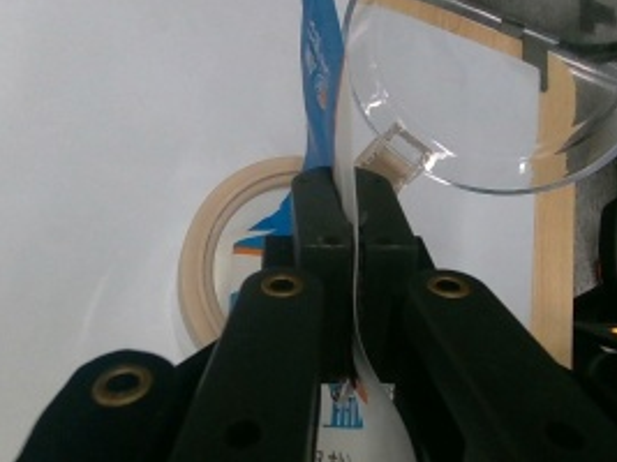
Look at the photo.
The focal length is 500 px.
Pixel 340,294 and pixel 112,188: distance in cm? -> 18.6
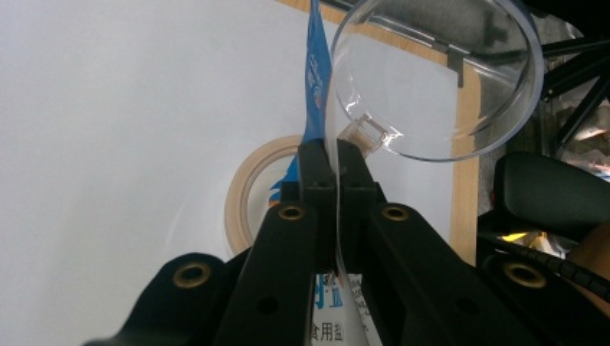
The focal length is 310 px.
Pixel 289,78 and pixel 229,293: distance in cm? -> 24.4
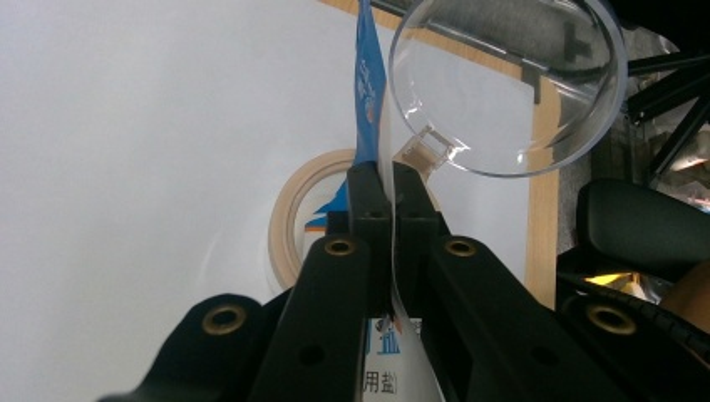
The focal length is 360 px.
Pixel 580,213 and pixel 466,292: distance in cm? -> 39.6
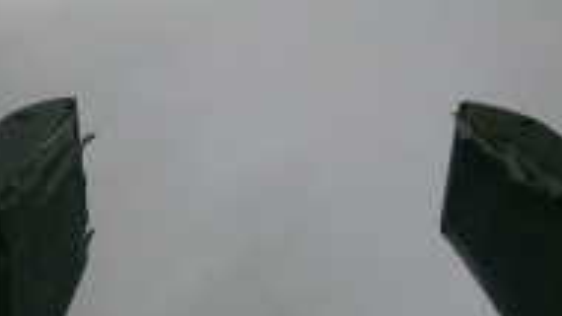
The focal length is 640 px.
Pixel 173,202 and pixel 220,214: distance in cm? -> 1.5
